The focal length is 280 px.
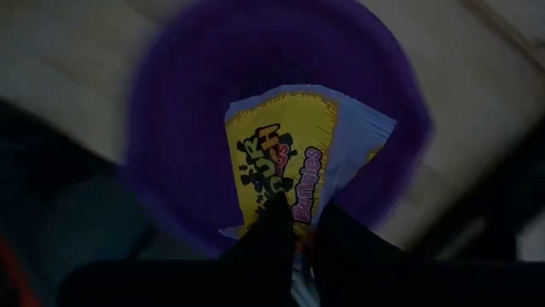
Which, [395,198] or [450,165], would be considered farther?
[450,165]

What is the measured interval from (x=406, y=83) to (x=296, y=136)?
0.258 ft

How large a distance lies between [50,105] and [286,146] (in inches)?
11.44

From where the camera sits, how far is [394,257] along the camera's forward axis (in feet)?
0.193

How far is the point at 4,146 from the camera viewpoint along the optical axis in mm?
243

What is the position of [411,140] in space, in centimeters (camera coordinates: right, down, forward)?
(7.4, -0.8, 14.9)

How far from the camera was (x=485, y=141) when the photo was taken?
0.291 m

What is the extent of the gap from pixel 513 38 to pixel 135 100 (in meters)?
0.326

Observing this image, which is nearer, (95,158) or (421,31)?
(421,31)

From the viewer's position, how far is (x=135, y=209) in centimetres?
30.7

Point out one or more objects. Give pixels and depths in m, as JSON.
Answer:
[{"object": "yellow packet", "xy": [281, 153], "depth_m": 0.096}]

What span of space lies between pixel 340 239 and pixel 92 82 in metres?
0.290

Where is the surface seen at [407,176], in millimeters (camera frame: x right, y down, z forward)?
(76, 12, 158)

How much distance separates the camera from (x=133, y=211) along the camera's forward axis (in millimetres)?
308

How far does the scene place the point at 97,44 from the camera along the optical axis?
254 mm

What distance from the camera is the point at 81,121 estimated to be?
278mm

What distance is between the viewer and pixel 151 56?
0.145 meters

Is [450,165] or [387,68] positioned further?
[450,165]
